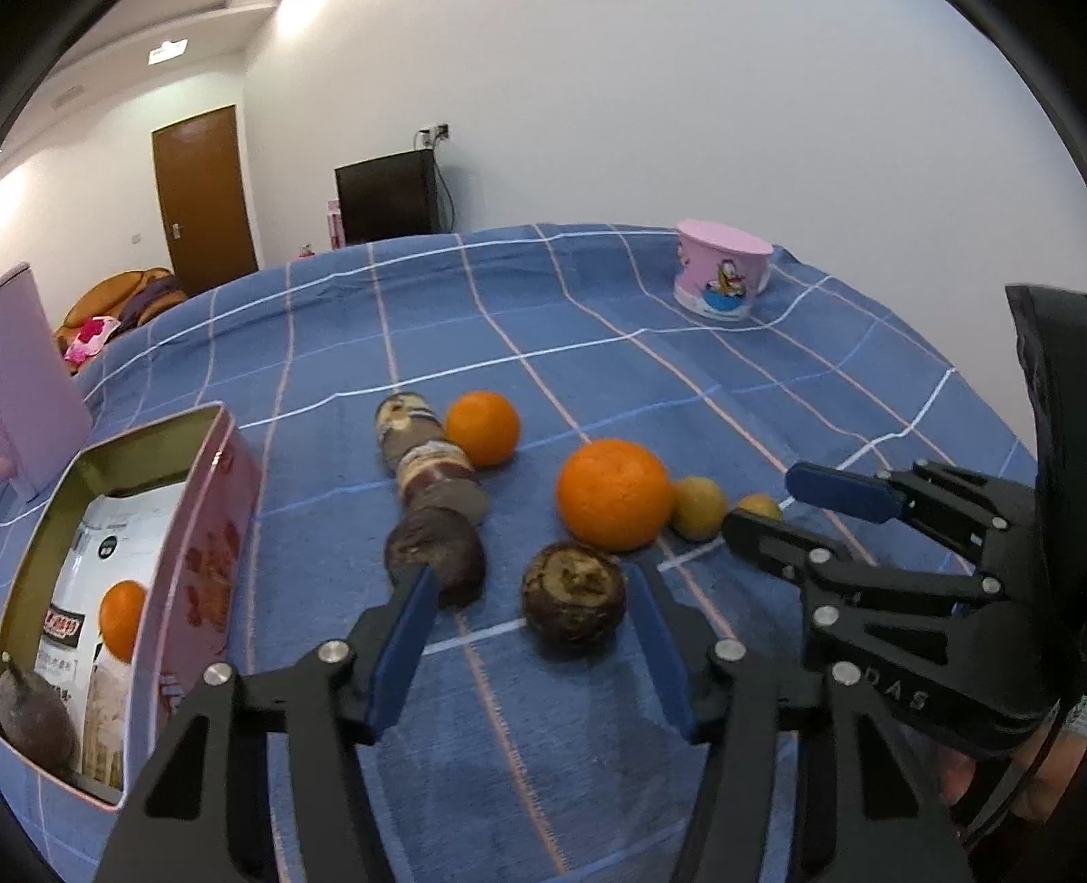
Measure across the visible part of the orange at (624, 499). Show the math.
Actual span ~ 4.6 cm
Opposite edges: (561, 470), (668, 520)
Apparent span = sqrt((668 - 561)**2 + (520 - 470)**2) = 118 px
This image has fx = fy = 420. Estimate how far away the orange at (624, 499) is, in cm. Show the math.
Distance from the camera = focal length * actual span / apparent span = 420 * 4.6 / 118 = 16.4 cm
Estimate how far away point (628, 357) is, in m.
0.285
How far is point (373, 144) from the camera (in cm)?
148.1
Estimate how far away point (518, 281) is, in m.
0.377
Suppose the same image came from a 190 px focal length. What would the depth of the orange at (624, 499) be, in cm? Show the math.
Distance from the camera = focal length * actual span / apparent span = 190 * 4.6 / 118 = 7.4 cm
